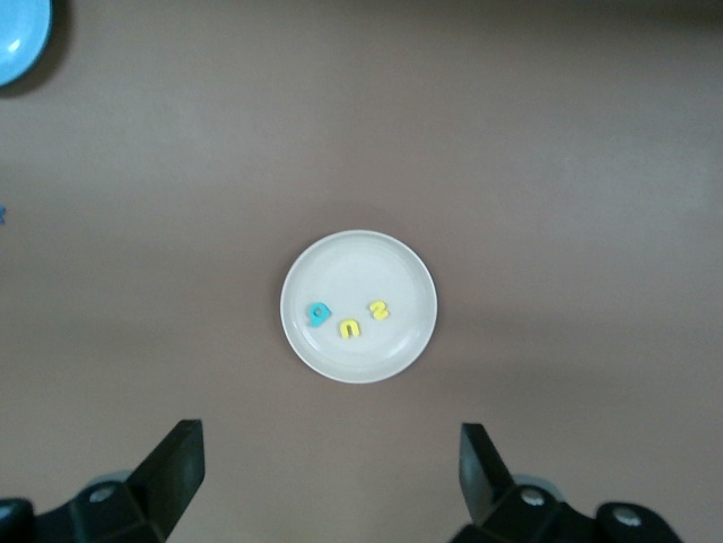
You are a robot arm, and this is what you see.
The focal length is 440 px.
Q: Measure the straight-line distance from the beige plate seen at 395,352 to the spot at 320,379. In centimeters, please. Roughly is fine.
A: about 11 cm
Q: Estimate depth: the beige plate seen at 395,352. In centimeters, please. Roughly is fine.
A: about 58 cm
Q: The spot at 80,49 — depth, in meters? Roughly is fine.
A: about 0.52 m
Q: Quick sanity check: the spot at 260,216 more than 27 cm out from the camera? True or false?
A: true
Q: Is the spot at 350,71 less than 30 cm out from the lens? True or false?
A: false
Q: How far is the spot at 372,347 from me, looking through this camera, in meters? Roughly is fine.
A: about 0.58 m
